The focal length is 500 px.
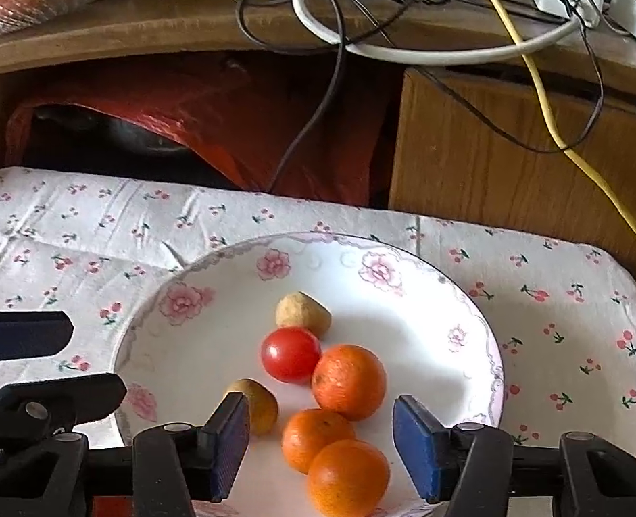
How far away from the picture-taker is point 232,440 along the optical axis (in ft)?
0.37

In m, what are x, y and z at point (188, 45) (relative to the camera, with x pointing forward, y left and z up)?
(0.302, 0.085, 0.140)

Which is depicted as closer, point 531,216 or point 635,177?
point 635,177

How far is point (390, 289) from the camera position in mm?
280

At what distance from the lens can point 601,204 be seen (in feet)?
1.00

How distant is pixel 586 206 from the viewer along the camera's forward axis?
1.017 ft

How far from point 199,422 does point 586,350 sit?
218mm

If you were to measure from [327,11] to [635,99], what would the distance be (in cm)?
20.8

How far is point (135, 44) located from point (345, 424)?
0.27 m

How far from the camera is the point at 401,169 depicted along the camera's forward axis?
0.34 m

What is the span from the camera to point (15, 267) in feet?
1.03

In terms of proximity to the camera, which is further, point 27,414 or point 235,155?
point 235,155

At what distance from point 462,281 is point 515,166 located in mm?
87

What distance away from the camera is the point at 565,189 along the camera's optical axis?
1.015ft

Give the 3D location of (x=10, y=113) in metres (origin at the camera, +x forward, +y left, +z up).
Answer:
(0.427, 0.313, 0.150)

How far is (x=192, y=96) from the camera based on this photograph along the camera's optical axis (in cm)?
40.0

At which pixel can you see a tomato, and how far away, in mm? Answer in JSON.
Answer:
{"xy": [290, 353], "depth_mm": 233}

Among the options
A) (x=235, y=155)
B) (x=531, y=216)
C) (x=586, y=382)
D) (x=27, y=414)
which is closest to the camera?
(x=27, y=414)
